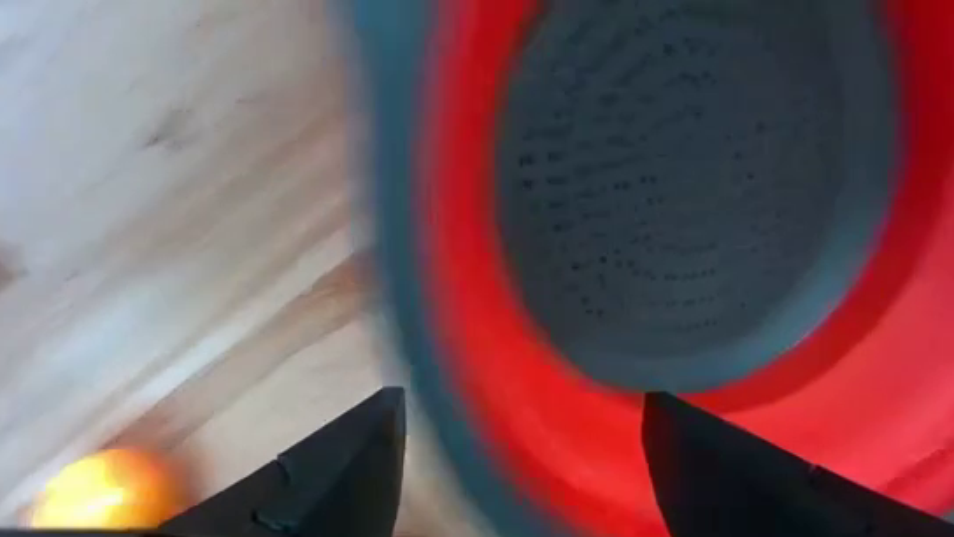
> how far do I still have to push forward to be even with the red bowl at 893,397
(Unit: cm) A rough figure will do. Answer in JSON.
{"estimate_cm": 7}
> By how much, and which way, is the red bowl at 893,397 off to the side of the gripper? (Unit: cm) A rough figure will do. Answer in JSON. Use signs: + is right.
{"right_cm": 13}
> Move the end effector until it points at the small orange fruit at 113,490 — how far in each direction, sideways and vertical? (Unit: cm) A rough figure will do. Answer in JSON. Positive means right and down.
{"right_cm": -10, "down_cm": 3}
> Approach-axis distance from fingertips to the small orange fruit at 113,490, please. (Unit: cm) A rough figure will do. Answer in JSON.
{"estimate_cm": 2}
